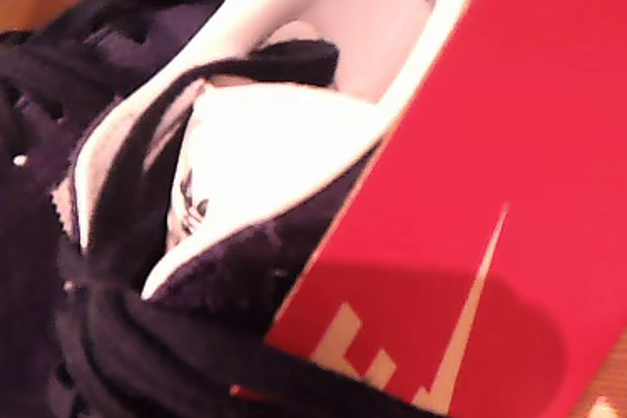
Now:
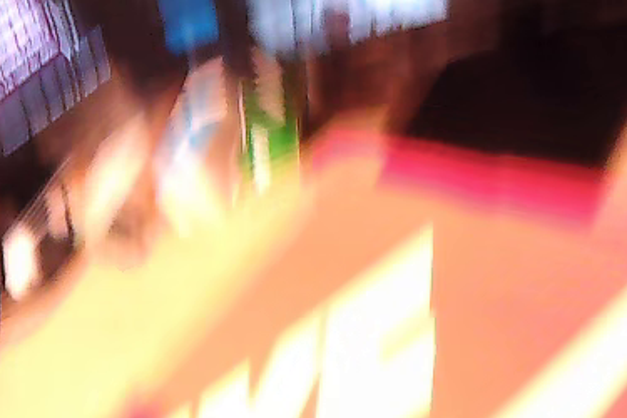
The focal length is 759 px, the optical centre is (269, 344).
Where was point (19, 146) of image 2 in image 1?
out of view
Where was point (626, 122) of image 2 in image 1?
out of view
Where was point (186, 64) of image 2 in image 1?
out of view
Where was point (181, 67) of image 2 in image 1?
out of view
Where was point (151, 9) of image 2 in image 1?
out of view
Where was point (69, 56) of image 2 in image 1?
out of view
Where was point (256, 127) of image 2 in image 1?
out of view
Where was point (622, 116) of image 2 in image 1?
out of view
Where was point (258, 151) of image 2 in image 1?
out of view
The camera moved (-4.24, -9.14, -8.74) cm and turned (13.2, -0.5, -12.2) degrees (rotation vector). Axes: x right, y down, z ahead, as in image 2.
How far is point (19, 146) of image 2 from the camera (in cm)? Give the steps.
Same point in image 1: out of view, so can't triangulate
Depth ≈ 87.4 cm
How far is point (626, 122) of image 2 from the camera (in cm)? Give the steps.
Same point in image 1: out of view, so can't triangulate
Depth ≈ 42.4 cm
